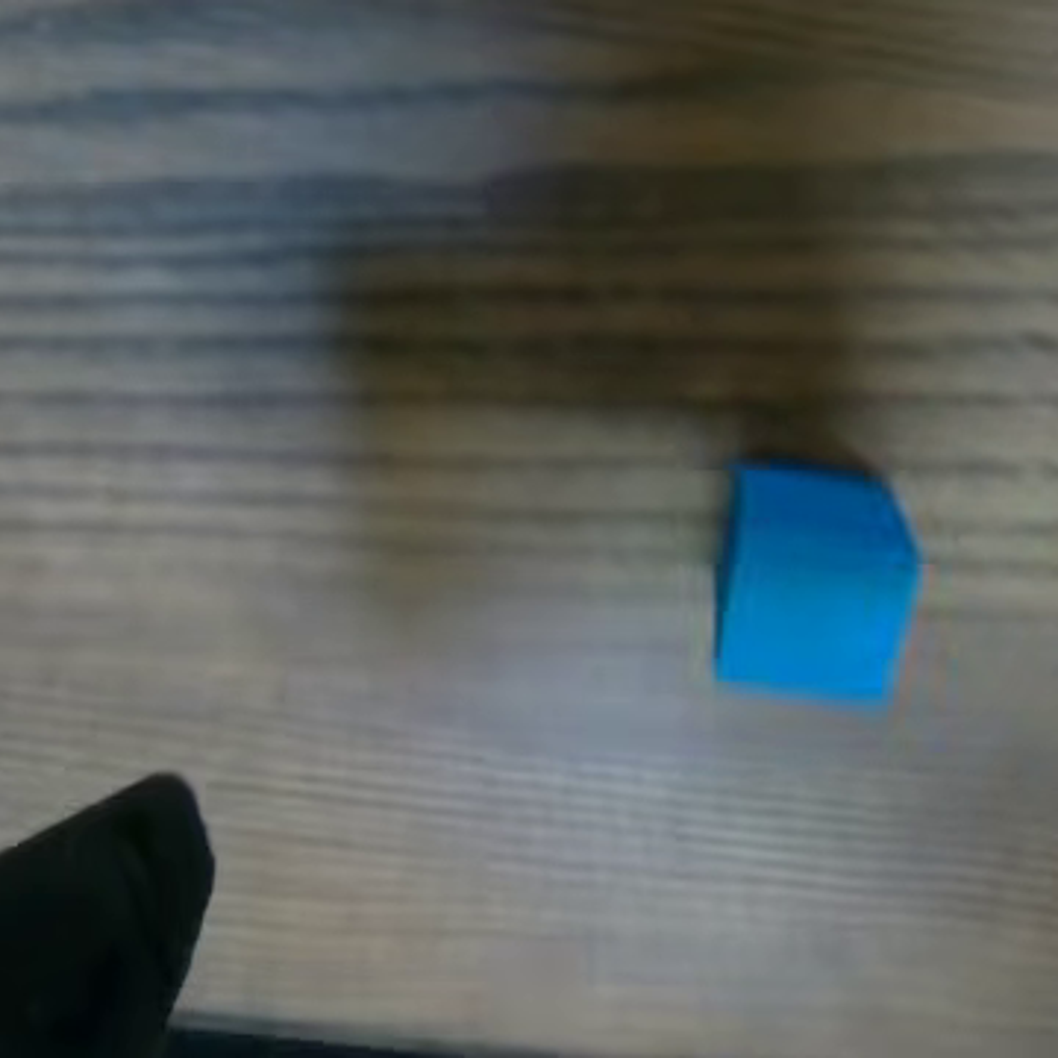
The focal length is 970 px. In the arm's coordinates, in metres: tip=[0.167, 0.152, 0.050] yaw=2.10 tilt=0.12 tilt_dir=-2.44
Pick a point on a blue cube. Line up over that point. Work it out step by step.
Blue cube: at (815, 583)
Where the gripper would land: (688, 566)
Offset right in the image ≈ 0.018 m
Offset up in the image ≈ 0.009 m
Image right, in the arm's axes = (cos(yaw), sin(yaw)) = (cos(2.10), sin(2.10)) = (-0.505, 0.863)
Image up, in the arm's axes = (-sin(yaw), cos(yaw)) = (-0.863, -0.505)
Move = offset right · image right + offset up · image up = 0.018 · (-0.505, 0.863) + 0.009 · (-0.863, -0.505) = (-0.017, 0.011) m
Target = tip + move = (0.167, 0.152) + (-0.017, 0.011) = (0.150, 0.163) m
Length of the move = √((-0.017)² + 0.011²) = 0.02025 m
Lined up to begin with (within 0.02 m)? 0.02025 ≥ 0.02, so no
